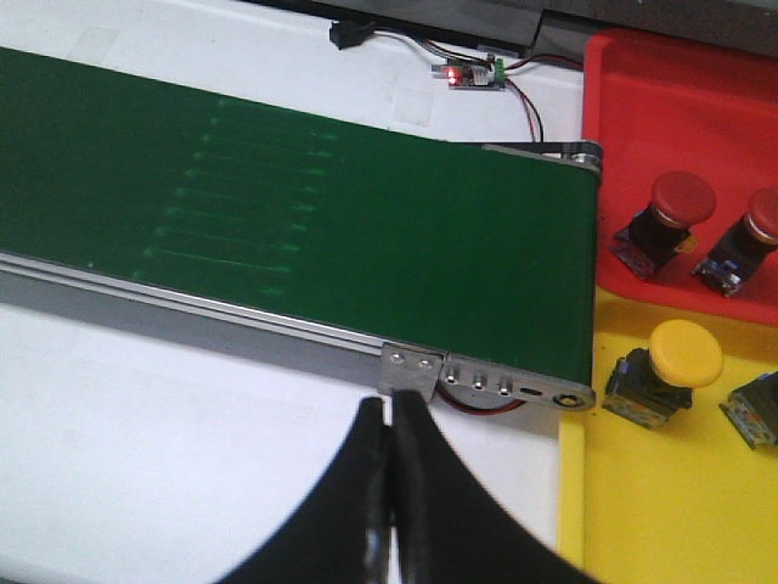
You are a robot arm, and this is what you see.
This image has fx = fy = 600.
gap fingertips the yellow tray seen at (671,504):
30 cm
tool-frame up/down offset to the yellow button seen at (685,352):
down 7 cm
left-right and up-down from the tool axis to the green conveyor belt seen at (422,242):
right 2 cm, down 3 cm
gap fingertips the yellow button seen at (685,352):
25 cm
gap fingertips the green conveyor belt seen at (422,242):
24 cm
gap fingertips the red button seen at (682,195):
31 cm
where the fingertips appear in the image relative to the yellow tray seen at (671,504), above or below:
above
